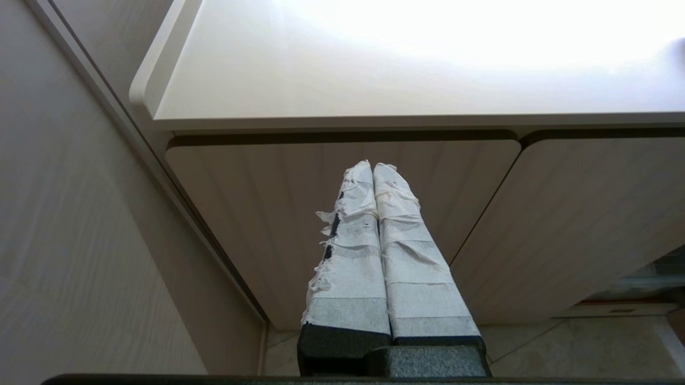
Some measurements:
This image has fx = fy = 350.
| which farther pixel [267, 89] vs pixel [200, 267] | pixel [200, 267] |
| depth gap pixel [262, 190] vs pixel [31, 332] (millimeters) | 169 |
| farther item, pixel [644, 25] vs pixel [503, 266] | pixel [503, 266] |
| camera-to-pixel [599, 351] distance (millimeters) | 1100 |
